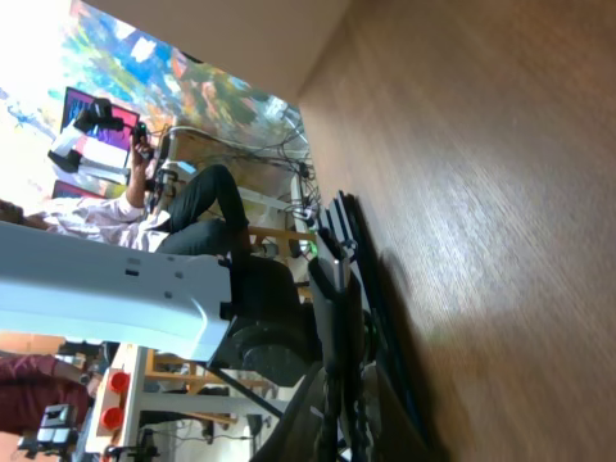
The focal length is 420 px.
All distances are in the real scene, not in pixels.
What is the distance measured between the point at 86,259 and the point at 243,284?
10.2 centimetres

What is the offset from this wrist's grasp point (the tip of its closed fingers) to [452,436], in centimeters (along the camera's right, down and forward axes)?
(10.1, 12.0, 20.9)

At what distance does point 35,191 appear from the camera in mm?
2525

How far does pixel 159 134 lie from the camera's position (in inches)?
94.97

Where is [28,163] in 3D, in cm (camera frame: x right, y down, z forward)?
(-153.7, -37.3, 242.0)

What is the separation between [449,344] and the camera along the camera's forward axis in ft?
1.07

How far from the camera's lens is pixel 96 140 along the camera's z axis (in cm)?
206.6

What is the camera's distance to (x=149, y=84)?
229.2 cm

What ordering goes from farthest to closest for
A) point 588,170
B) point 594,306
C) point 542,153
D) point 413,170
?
point 413,170 > point 542,153 > point 588,170 > point 594,306

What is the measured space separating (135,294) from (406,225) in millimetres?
255

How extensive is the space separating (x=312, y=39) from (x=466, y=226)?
50.9 cm

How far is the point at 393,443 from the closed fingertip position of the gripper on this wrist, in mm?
36

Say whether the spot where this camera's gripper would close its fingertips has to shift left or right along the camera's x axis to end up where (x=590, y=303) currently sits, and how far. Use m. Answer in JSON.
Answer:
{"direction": "right", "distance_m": 0.165}

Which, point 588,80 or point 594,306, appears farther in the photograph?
point 588,80

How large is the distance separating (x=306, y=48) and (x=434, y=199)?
461 millimetres

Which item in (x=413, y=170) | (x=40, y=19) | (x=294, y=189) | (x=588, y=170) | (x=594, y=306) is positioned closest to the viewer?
(x=594, y=306)

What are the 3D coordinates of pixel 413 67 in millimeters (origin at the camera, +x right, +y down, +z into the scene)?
(123, -189, 471)

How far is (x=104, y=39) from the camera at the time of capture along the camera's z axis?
2.11m

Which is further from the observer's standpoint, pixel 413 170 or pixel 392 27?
pixel 392 27

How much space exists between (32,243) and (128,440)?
1.17 meters

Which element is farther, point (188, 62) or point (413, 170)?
point (188, 62)

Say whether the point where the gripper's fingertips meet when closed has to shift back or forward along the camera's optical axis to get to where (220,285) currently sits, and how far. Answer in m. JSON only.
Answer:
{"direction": "forward", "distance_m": 0.208}

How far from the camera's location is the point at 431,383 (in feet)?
1.09

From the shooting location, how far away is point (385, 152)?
1.571 feet

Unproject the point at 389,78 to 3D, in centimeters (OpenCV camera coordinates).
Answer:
(10.2, -18.9, 51.1)

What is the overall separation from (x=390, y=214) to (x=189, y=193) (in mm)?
1427

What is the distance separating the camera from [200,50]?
71.5cm
